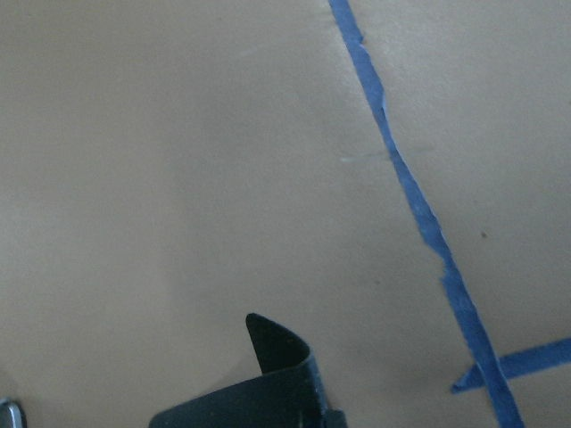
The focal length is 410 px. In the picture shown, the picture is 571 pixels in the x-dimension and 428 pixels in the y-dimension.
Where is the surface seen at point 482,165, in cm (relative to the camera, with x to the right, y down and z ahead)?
(9.6, -2.3, 20.3)

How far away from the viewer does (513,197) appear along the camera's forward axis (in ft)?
0.65

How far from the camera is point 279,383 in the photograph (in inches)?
4.79

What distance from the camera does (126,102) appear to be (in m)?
0.28

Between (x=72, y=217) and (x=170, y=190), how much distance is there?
0.08 meters

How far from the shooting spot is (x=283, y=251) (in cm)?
22.6

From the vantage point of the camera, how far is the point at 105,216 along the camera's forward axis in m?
0.27

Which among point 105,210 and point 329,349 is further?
point 105,210

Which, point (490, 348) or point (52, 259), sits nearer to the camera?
point (490, 348)

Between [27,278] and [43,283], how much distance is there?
0.01 meters

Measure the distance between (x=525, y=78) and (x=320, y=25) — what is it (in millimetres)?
114

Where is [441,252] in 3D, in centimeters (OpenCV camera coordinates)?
(7.6, 2.0, 20.3)

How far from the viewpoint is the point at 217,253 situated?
0.780 feet

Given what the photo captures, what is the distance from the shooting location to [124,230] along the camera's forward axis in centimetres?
26.1

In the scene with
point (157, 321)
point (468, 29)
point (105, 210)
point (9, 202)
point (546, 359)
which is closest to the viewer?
point (546, 359)

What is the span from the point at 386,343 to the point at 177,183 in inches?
5.99

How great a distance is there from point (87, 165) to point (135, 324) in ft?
0.37

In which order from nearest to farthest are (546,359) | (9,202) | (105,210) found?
(546,359) → (105,210) → (9,202)

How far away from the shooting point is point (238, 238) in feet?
0.77

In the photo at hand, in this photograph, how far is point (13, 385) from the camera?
0.27 metres

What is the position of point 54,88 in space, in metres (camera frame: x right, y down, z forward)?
(-0.168, -0.090, 0.299)
